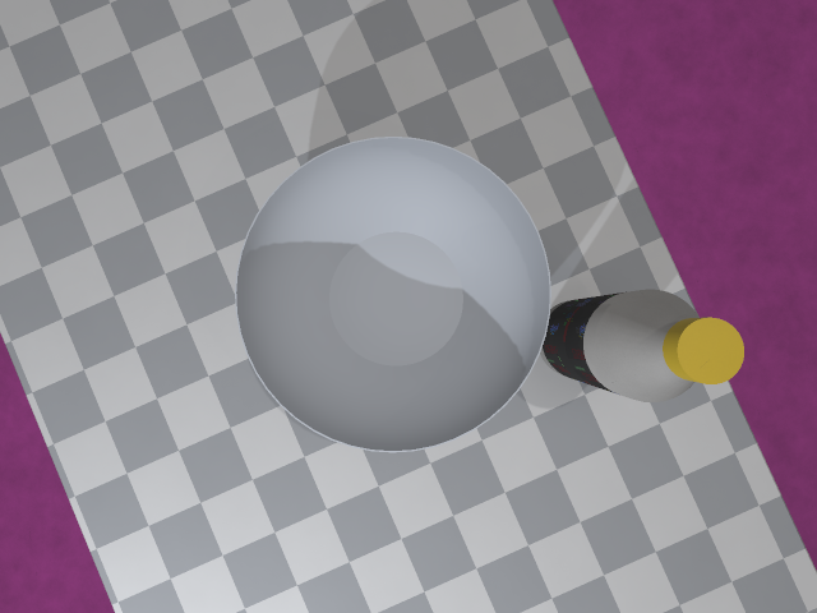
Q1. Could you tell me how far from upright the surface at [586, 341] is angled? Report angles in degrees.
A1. 0

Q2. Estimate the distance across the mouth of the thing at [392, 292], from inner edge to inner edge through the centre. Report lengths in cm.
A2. 20.4

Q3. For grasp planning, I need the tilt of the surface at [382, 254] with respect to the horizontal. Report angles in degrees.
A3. 0

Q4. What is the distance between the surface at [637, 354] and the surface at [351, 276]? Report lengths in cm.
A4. 22.4

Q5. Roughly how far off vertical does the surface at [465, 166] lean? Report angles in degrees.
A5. 11

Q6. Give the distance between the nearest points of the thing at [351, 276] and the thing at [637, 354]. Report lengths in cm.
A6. 1.5

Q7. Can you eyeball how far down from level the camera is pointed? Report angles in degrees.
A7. 88

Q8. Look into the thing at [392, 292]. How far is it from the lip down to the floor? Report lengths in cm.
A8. 7.5

